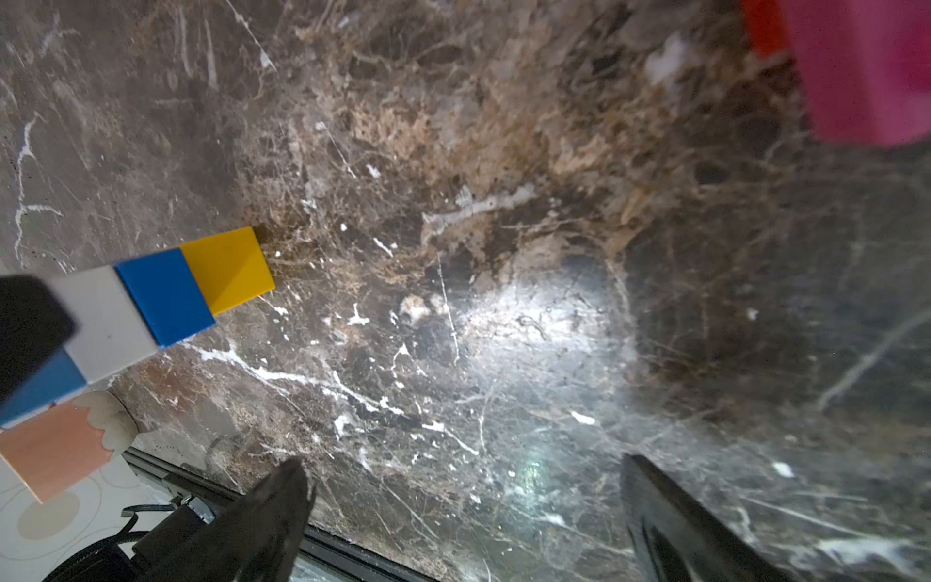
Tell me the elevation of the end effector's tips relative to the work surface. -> 4 cm.
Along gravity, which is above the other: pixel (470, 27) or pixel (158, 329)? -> Pixel (158, 329).
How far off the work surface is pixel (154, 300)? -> 5 cm.
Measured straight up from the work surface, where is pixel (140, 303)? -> 6 cm.
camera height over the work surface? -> 10 cm.
